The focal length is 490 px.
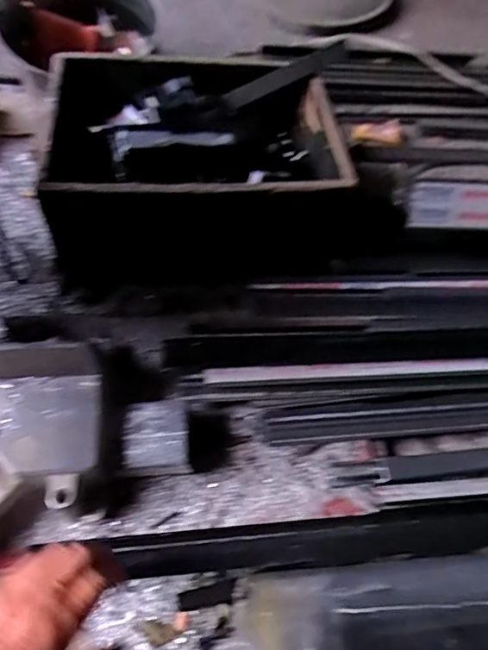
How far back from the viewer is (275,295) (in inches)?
28.08

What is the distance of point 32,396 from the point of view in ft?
1.786

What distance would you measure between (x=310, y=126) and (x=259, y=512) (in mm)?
591

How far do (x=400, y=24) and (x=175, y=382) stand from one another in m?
1.087

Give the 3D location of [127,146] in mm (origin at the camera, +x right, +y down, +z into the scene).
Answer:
(-150, -229, 629)

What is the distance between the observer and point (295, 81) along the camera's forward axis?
787 millimetres

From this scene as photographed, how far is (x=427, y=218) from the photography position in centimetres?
68.6

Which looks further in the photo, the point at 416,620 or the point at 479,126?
the point at 479,126

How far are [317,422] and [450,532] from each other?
193mm

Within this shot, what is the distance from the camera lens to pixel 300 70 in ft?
2.564

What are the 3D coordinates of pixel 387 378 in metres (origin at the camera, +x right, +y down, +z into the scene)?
(0.188, 0.071, 0.641)

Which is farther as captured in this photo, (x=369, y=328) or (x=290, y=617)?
(x=369, y=328)

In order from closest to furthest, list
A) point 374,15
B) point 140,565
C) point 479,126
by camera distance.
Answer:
point 140,565
point 479,126
point 374,15

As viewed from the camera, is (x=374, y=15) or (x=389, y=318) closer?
(x=389, y=318)

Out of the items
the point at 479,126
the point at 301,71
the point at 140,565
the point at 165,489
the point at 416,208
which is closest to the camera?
the point at 140,565

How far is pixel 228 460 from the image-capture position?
1.978 ft

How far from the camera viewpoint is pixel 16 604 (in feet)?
1.204

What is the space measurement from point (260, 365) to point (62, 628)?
0.350 m

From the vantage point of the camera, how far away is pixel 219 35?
1.074 metres

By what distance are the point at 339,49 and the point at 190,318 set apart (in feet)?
1.667

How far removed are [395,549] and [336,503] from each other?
3.12 inches

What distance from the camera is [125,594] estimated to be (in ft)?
1.801

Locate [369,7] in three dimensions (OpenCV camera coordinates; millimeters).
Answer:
(303, -768, 1183)
